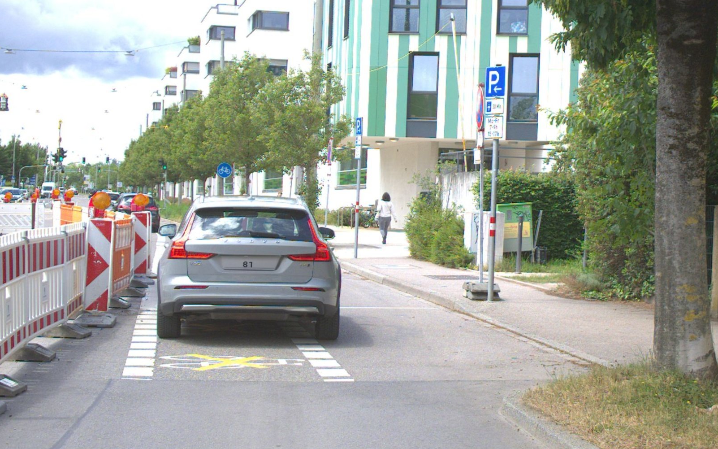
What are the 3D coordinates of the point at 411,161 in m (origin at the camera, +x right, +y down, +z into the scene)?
(2.27, -2.71, 66.39)

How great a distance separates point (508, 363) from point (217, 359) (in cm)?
265

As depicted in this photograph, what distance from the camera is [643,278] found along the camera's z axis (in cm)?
2171

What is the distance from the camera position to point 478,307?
2048 centimetres

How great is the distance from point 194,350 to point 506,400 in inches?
167

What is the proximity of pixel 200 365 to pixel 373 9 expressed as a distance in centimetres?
4626

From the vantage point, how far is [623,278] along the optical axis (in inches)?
879

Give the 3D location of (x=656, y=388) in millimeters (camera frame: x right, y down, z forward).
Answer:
(2003, 1094, 10333)

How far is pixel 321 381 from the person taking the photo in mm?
12625

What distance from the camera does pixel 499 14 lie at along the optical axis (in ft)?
188

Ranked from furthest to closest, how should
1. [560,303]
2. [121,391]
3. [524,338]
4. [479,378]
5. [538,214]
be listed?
[538,214] → [560,303] → [524,338] → [479,378] → [121,391]

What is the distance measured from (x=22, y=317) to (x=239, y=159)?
191 ft

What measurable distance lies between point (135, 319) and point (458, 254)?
15.0m

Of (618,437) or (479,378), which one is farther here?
(479,378)

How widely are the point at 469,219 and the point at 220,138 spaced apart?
39.6 metres

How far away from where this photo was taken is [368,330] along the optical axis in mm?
17371

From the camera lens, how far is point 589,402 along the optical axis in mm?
10443

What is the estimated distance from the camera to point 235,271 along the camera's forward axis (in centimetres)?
1433

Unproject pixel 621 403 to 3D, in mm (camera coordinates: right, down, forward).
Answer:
(1756, 1189, 10264)

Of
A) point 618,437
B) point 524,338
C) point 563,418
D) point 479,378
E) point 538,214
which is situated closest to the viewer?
point 618,437

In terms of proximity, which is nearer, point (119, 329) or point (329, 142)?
point (119, 329)

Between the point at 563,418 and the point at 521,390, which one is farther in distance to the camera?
the point at 521,390

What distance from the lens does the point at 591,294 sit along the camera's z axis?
72.7ft
